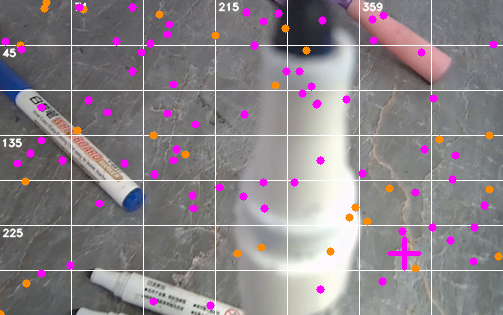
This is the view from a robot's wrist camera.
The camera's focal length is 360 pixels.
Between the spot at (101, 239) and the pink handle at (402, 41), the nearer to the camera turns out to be the spot at (101, 239).
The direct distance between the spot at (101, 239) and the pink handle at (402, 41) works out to 27.1 centimetres.
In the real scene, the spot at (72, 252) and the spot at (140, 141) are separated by 7.5 centimetres, point to point.
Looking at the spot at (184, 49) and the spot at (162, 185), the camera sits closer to the spot at (162, 185).
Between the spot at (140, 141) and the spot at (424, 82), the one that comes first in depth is the spot at (140, 141).
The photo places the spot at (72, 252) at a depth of 21.0 centimetres.
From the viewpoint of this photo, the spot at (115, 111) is 25.8 centimetres away.
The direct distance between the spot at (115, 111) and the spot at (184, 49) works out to 7.5 centimetres.
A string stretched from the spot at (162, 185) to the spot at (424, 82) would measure 24.2 centimetres.
